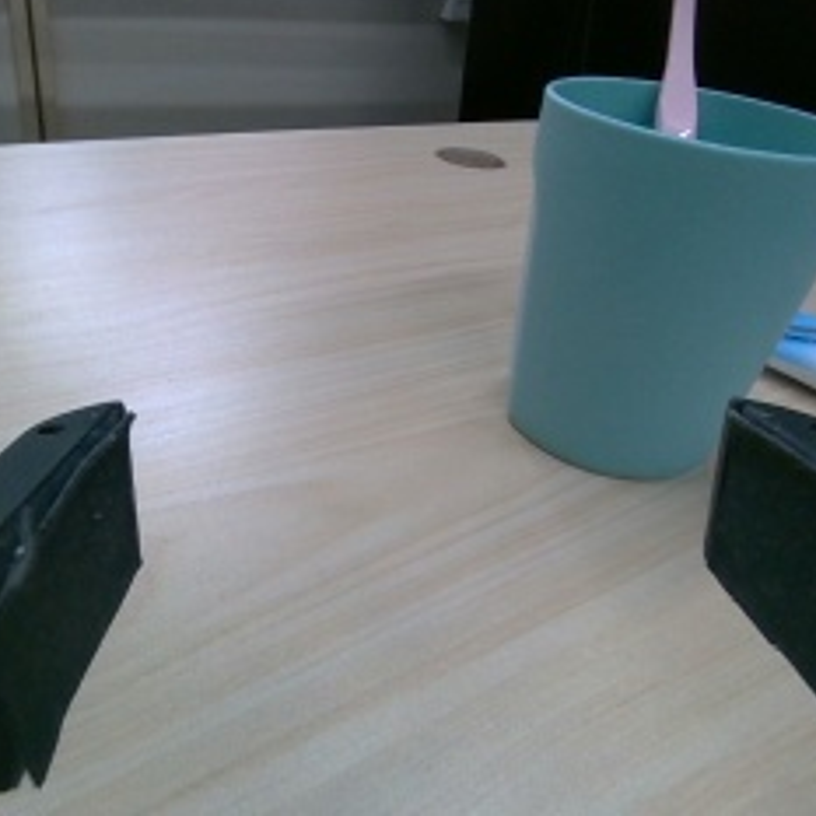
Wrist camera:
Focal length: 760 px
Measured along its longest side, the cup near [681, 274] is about 12.2 cm.
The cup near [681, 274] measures 7.1 cm across.
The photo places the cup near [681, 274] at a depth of 18.9 cm.
